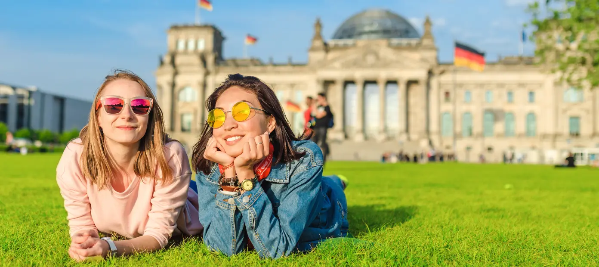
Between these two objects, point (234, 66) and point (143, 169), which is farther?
point (234, 66)

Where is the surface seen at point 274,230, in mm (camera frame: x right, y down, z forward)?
(-180, 689, 3506)

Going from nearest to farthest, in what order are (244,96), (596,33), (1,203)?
(244,96)
(1,203)
(596,33)

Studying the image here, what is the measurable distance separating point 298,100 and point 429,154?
22697mm

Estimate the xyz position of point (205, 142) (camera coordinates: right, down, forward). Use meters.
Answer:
(-0.73, 0.07, 3.85)

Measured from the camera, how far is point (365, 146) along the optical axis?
182ft

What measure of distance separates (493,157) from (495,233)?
53330 mm

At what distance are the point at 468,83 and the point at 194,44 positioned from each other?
124 ft

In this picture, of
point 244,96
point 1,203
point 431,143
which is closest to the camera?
point 244,96

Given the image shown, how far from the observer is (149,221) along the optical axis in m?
3.93

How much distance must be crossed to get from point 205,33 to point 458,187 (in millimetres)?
61469

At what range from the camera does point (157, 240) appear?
3.89 metres

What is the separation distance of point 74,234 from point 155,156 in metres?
0.82

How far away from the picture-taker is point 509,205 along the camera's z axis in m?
8.34

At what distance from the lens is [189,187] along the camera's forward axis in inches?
185

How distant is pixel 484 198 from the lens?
31.9ft

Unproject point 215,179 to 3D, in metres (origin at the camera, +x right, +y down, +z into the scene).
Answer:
(-0.63, 0.34, 3.66)

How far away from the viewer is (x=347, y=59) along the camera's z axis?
61.1 m

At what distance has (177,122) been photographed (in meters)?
68.4

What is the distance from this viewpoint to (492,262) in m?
3.72

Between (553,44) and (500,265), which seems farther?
(553,44)

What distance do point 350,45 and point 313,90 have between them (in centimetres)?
840

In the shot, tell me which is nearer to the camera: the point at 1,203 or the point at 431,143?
the point at 1,203
